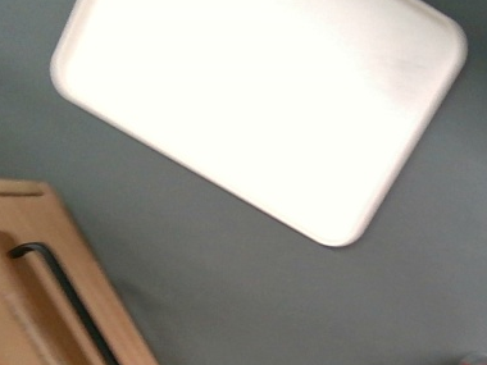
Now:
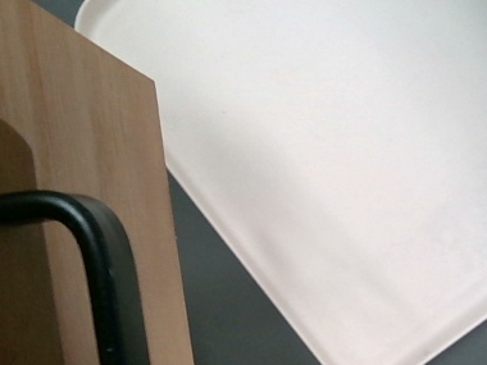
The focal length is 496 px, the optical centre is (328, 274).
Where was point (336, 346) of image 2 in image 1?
[315, 223]
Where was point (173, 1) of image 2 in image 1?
[116, 37]
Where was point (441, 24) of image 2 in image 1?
out of view
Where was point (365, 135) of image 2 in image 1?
[279, 77]
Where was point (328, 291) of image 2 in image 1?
[296, 189]
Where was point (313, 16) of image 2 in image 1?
[214, 12]
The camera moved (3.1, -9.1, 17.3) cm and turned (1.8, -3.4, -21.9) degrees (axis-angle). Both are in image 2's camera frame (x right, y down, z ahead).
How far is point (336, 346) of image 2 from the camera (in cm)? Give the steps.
Same point in image 1: (315, 223)
Lens distortion: small
Without the rotation = (315, 223) rotated by (-1.8, 3.4, 21.9) degrees = (361, 243)
Shift in y = 243 - 346 = -103 px
Pixels from centre = 243 - 274 = -31 px
Depth = (focal length * move down - pixels from centre * move ahead) / shift = (496 * (-9.1) - (-31) * 17.3) / (-103) = (-4513.6 - (-536.3)) / (-103) = -3977.3 / (-103) = 38.6 cm
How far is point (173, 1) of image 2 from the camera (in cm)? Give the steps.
Same point in image 1: (116, 37)
Lens distortion: small
Without the rotation = (116, 37) rotated by (-1.8, 3.4, 21.9) degrees = (249, 5)
Shift in x = 249 - 173 = 76 px
Pixels from centre = 249 - 328 = -79 px
Depth = (focal length * move right - pixels from centre * move ahead) / shift = (496 * 3.1 - (-79) * 17.3) / 76 = (1537.6 - (-1366.7)) / 76 = 2904.3 / 76 = 38.2 cm
